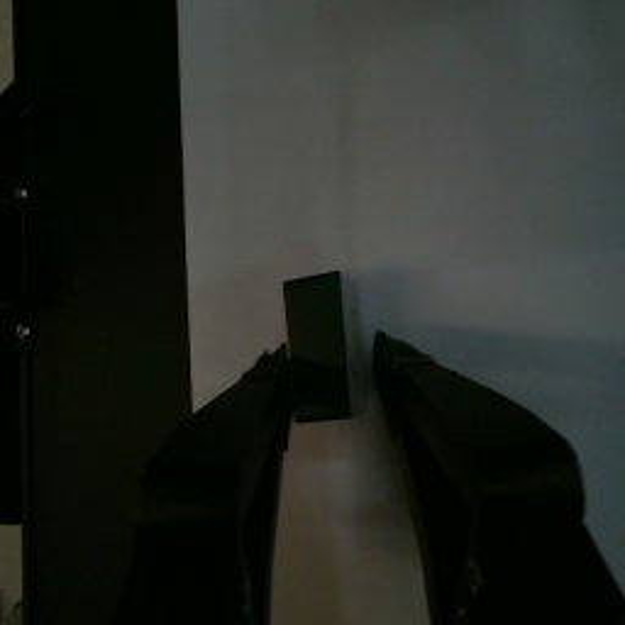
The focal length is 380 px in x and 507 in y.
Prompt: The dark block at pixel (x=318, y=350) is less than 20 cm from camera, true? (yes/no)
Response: Yes.

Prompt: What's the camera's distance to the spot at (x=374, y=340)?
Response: 14.9 cm.

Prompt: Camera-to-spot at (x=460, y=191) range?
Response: 14.6 cm.

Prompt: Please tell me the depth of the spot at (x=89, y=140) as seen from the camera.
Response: 19.3 cm.

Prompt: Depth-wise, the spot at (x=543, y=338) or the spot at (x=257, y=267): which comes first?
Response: The spot at (x=543, y=338).

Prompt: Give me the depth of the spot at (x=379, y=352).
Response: 13.6 cm.

